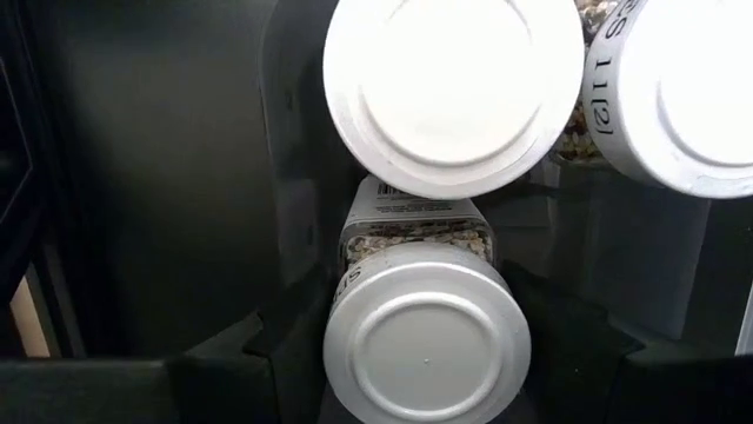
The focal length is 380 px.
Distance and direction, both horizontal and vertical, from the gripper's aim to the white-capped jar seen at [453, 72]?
Right by 3 millimetres, up by 56 millimetres.
